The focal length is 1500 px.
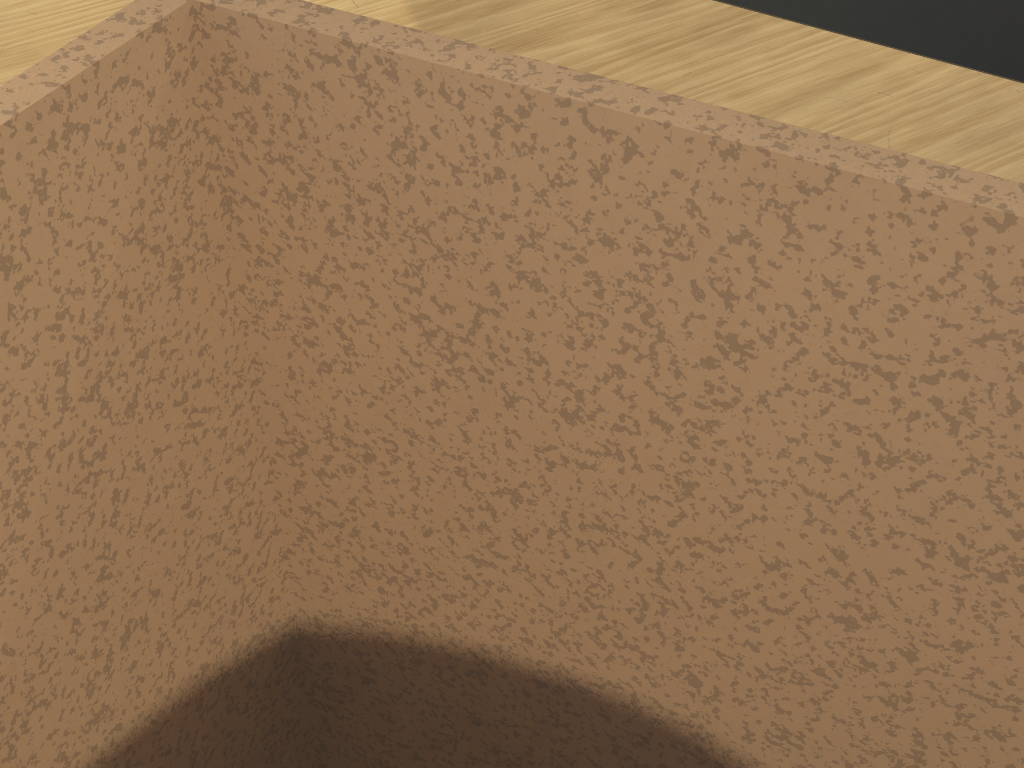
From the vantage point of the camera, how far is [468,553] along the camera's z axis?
0.816ft

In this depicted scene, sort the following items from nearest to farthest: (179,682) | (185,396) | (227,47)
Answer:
1. (227,47)
2. (185,396)
3. (179,682)

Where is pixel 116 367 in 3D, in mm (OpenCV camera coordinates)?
(-57, -2, 215)

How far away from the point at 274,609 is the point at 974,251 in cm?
15.8

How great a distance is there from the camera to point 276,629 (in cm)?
28.3

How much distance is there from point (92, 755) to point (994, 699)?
0.139m

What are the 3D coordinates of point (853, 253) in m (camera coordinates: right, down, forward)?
(0.040, -0.015, 0.176)

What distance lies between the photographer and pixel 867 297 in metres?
0.179

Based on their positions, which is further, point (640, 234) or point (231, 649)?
point (231, 649)

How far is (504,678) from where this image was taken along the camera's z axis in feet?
0.871

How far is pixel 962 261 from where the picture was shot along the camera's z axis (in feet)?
0.556

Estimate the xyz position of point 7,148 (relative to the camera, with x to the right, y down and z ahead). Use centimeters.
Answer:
(-6.1, -2.9, 18.2)

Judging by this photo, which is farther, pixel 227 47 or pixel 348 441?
pixel 348 441

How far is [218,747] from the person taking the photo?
0.277 metres

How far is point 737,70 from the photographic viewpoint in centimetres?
62.8

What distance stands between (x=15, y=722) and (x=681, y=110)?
130 mm

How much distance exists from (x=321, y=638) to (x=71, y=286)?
0.110 meters

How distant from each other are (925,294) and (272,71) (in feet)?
0.302

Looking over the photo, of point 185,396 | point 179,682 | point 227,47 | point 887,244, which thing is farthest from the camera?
point 179,682

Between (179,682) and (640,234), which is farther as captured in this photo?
(179,682)

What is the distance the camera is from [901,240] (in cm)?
17.2

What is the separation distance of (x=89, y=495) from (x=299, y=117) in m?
0.063

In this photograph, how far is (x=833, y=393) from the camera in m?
0.190
